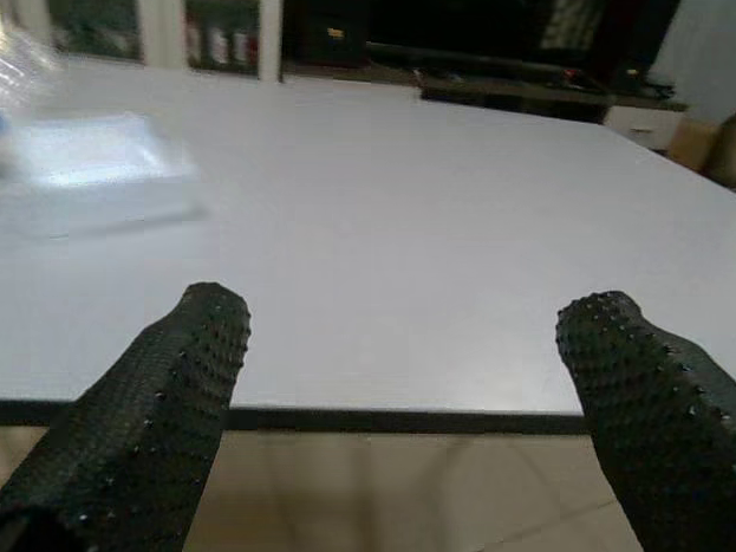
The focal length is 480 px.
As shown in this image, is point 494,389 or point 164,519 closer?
point 164,519

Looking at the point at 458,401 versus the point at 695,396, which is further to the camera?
the point at 458,401

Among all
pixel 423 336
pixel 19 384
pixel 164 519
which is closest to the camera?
pixel 164 519

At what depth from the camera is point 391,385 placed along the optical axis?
0.744ft

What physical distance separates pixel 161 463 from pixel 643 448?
0.071 metres

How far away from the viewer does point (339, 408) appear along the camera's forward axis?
0.212 meters

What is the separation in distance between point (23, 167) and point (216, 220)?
13.4 cm

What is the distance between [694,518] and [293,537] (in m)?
0.900

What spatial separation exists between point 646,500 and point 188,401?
71 mm

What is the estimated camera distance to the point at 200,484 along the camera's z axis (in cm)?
7.6

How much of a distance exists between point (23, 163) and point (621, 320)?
0.381 metres

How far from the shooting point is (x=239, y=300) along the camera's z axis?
0.316 feet

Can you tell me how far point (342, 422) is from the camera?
0.707ft

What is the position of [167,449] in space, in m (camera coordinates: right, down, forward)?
(-0.027, 0.023, 0.064)

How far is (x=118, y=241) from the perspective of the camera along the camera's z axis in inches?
11.56

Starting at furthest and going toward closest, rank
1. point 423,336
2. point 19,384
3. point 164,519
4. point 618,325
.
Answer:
1. point 423,336
2. point 19,384
3. point 618,325
4. point 164,519

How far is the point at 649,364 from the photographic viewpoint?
0.075 meters

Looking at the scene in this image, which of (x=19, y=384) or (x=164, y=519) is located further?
(x=19, y=384)

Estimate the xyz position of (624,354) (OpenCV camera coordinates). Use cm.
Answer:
(4.4, 1.3, 8.2)

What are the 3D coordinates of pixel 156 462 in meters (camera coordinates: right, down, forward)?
(-0.027, 0.024, 0.061)

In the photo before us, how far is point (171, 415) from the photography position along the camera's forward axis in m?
0.065

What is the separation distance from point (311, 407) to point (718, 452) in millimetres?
169

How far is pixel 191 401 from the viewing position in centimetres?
7.2
